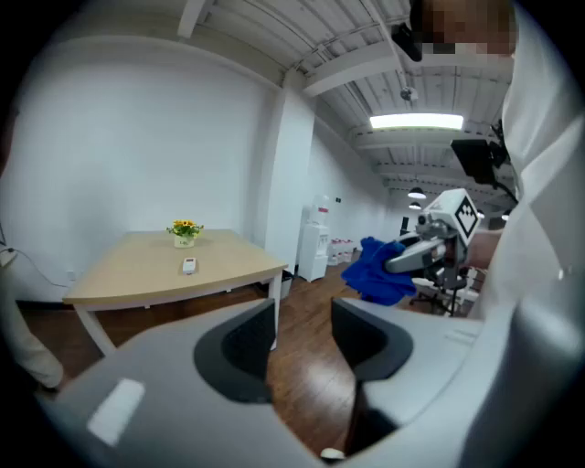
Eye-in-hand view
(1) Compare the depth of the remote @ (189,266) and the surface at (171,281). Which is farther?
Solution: The remote @ (189,266).
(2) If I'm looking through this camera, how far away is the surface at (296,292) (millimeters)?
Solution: Around 1449 mm.
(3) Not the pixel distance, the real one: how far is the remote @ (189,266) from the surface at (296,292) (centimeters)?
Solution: Around 120.4 cm.
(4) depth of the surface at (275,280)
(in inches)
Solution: Around 25.6 in.
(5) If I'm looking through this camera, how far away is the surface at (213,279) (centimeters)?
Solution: Around 44.6 cm.
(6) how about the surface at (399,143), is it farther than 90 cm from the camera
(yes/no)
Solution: Yes.
